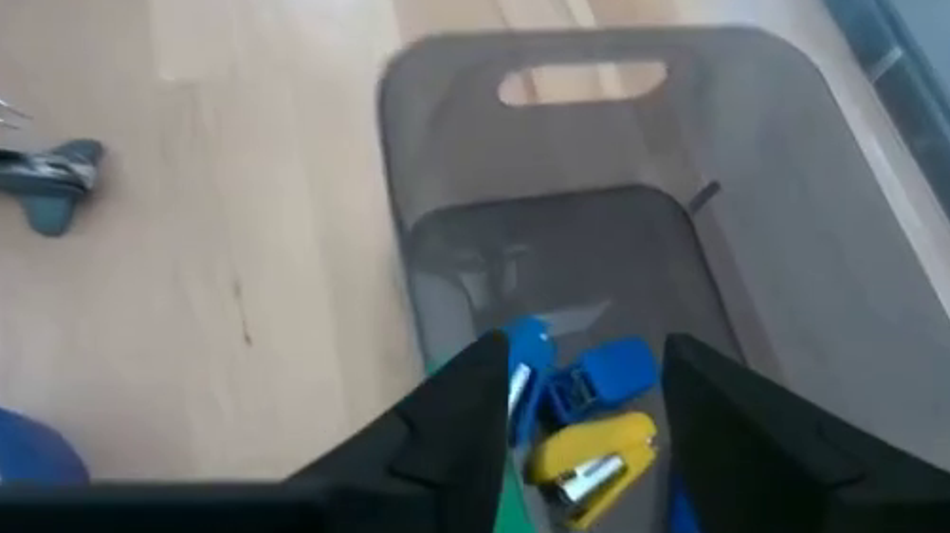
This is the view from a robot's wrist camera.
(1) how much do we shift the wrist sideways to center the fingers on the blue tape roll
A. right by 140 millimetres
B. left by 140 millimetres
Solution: B
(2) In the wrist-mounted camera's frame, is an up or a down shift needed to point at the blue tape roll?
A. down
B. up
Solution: A
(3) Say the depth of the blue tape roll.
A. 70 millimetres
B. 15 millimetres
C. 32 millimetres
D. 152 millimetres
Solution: D
